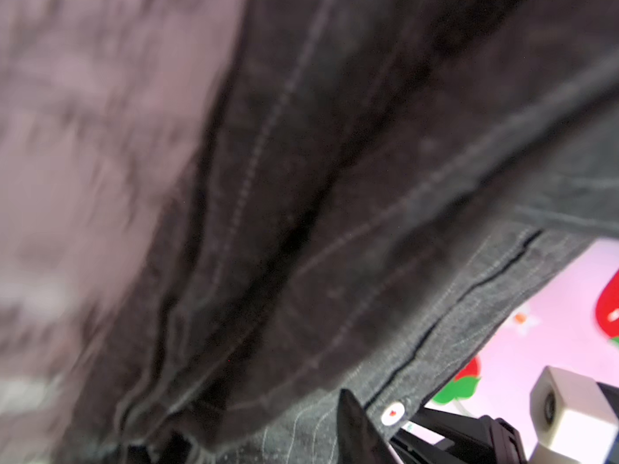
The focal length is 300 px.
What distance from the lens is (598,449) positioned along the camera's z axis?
0.438 feet

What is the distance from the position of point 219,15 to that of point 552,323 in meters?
0.78

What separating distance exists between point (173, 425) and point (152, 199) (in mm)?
54

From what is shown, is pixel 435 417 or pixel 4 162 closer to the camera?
pixel 4 162

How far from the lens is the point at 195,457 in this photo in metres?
0.07

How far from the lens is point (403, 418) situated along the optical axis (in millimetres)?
163

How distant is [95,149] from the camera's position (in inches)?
1.59

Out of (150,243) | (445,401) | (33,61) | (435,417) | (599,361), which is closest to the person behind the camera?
(33,61)

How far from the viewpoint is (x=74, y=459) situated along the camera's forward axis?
0.07m

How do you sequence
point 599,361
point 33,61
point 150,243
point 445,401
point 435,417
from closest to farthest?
1. point 33,61
2. point 150,243
3. point 435,417
4. point 599,361
5. point 445,401

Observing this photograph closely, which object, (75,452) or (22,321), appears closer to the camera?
(22,321)

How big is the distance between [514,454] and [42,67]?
0.28m

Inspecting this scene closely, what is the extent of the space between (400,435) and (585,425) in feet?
0.31

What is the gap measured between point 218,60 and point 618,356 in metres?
0.79

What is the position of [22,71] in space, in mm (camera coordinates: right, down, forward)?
(-34, -18, 32)

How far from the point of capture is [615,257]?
0.58 m

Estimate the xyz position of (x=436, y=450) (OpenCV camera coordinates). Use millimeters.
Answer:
(79, 129, 194)

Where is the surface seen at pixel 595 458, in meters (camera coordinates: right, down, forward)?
(0.114, 0.086, 0.131)

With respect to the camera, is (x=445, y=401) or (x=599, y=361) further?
(x=445, y=401)

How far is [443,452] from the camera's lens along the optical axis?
0.19 metres

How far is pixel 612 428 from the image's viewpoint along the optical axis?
0.441ft

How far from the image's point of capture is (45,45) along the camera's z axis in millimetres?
32
